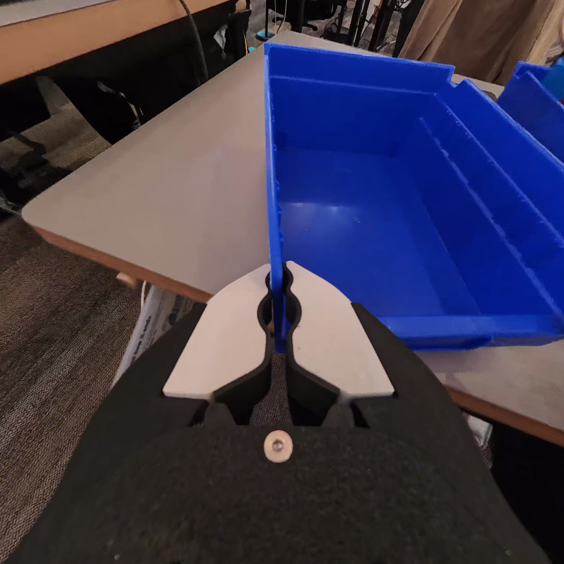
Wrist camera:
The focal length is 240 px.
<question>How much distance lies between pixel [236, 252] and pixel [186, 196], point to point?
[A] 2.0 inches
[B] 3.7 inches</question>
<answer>B</answer>
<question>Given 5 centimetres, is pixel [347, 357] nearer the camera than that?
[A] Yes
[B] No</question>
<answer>B</answer>
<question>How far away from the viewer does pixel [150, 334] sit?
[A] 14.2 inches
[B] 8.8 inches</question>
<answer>A</answer>
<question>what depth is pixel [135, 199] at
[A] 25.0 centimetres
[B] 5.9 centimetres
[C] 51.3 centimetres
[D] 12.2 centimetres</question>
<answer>A</answer>
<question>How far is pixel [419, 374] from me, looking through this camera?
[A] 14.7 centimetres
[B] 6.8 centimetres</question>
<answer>B</answer>
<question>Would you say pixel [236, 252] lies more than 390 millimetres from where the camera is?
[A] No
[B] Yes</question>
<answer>A</answer>
